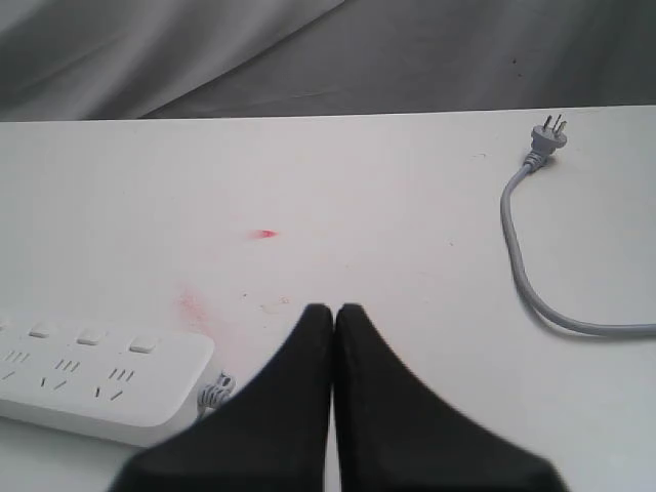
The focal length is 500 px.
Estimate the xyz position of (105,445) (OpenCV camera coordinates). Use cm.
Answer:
(-13.5, 13.4, 31.1)

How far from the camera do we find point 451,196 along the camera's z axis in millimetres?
502

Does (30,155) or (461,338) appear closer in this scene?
(461,338)

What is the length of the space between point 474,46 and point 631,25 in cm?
31.4

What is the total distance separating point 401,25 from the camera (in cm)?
115.0

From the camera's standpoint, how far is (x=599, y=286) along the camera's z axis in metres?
0.377

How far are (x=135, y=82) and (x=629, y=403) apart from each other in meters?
1.324

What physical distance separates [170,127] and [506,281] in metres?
0.550

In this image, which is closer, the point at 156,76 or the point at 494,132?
the point at 494,132

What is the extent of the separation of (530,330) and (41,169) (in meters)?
0.628

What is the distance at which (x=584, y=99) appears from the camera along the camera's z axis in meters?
1.154

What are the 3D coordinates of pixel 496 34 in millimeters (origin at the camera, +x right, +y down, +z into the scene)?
(376, -423, 1130)

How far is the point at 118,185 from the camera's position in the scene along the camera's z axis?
2.004ft

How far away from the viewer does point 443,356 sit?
0.339 metres

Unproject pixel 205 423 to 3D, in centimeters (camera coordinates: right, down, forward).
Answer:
(-1.6, 2.6, 6.7)

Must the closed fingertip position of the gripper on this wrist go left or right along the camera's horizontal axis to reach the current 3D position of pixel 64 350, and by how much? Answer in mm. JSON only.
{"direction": "left", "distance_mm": 177}

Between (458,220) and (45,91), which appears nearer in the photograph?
(458,220)

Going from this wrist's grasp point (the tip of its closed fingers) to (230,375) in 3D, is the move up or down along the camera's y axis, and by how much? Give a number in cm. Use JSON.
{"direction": "down", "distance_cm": 6.8}

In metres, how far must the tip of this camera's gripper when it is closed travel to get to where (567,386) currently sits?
0.247

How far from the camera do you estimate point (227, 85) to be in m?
1.298

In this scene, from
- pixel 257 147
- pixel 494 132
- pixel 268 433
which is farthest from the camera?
pixel 257 147

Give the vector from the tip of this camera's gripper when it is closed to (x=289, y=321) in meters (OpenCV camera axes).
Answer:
(-0.030, 0.039, 0.261)

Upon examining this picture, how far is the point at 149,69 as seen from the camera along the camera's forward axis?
1.301 m

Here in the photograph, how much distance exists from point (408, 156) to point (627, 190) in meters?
0.221

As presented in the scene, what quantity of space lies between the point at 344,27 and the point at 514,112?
63.3cm

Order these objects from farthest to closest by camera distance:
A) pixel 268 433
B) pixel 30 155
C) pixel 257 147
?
pixel 30 155
pixel 257 147
pixel 268 433

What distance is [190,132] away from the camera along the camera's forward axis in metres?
0.727
